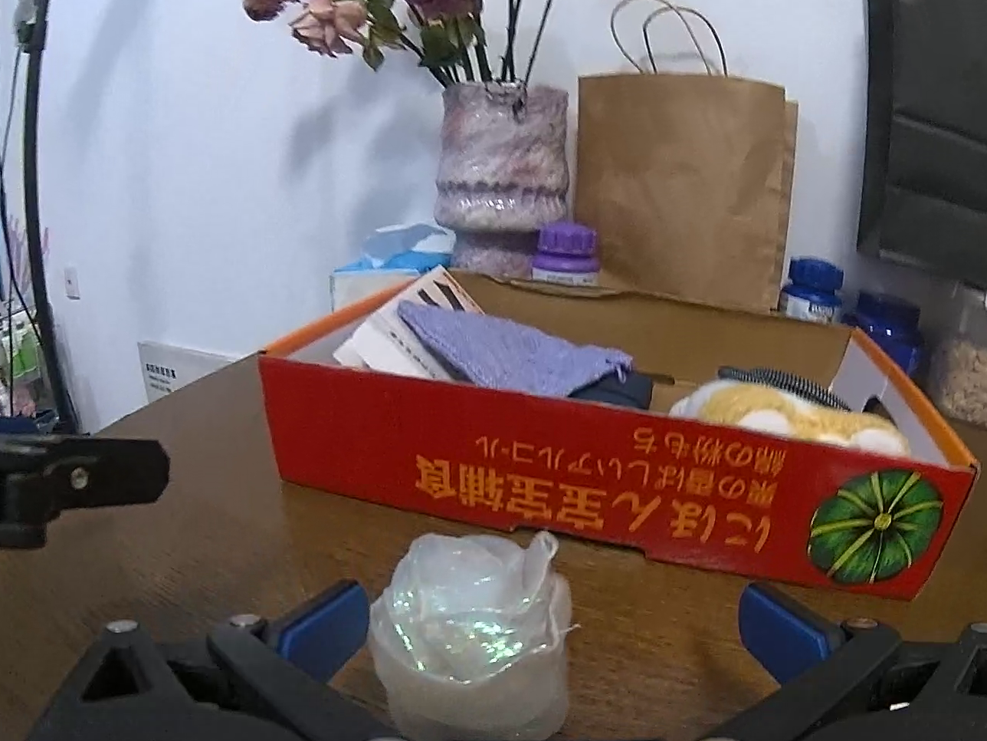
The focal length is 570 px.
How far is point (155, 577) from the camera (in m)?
0.199
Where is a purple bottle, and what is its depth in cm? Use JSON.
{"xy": [564, 259], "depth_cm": 48.5}
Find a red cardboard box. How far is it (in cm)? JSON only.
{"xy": [683, 492], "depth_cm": 21.7}
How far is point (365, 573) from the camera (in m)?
0.221
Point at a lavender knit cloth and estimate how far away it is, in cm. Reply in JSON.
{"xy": [496, 353], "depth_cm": 30.1}
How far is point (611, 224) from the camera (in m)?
0.513
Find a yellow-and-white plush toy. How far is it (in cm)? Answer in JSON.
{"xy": [743, 405], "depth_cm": 21.8}
